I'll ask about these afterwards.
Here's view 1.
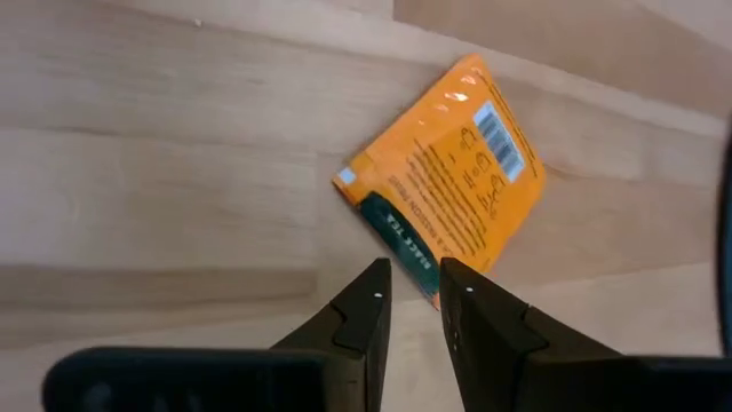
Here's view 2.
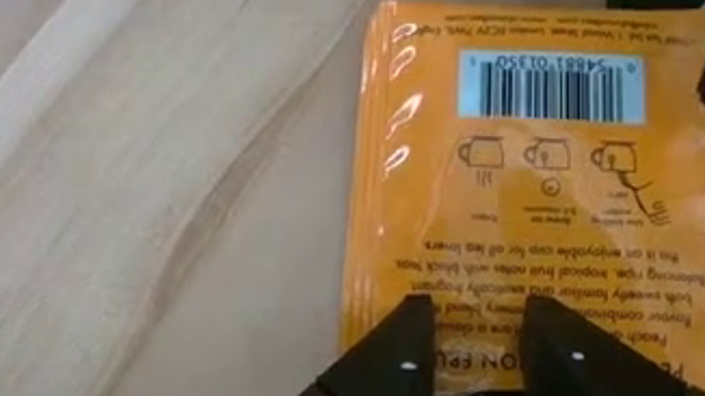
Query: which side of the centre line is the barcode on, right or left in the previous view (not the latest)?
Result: right
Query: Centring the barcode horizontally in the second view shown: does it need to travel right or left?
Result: left
